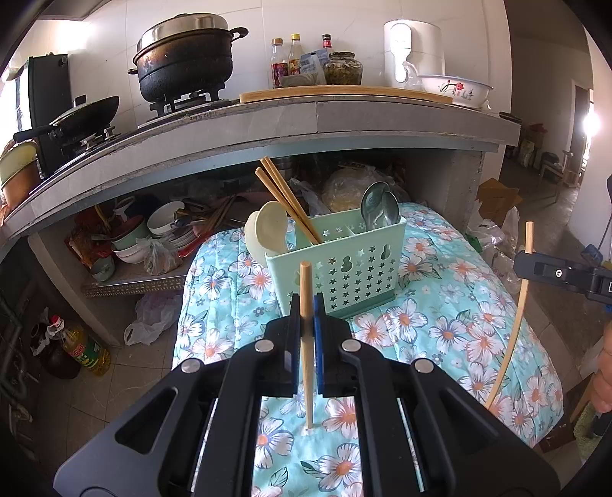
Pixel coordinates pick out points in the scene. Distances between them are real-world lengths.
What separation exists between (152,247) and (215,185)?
12.37 inches

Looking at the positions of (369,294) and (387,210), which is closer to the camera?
(387,210)

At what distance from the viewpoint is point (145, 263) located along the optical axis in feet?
2.072

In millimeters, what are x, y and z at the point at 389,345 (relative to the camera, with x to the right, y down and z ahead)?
(113, 142, 290)

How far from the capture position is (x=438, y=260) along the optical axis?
395 mm

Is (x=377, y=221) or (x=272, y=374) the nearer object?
(x=272, y=374)

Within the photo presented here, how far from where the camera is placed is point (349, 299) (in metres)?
0.324

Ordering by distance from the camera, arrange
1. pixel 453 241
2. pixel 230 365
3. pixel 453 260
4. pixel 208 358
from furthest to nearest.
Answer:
pixel 453 241 > pixel 453 260 > pixel 208 358 > pixel 230 365

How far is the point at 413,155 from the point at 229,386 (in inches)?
32.14

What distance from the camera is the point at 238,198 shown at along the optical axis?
74.5cm

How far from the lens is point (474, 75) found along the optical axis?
30.09 inches

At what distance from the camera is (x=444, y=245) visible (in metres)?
0.436

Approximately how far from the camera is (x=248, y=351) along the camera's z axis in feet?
0.252

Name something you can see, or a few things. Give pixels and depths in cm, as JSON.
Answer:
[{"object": "grey counter", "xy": [344, 119], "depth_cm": 36.8}, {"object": "green utensil basket", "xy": [344, 268], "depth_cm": 28.8}, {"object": "floral cloth", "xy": [440, 325], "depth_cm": 29.6}]

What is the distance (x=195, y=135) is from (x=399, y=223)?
352 mm

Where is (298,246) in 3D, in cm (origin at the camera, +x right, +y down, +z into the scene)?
(-1.2, 0.4, 31.7)

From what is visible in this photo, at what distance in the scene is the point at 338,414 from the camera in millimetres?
224

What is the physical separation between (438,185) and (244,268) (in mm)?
574
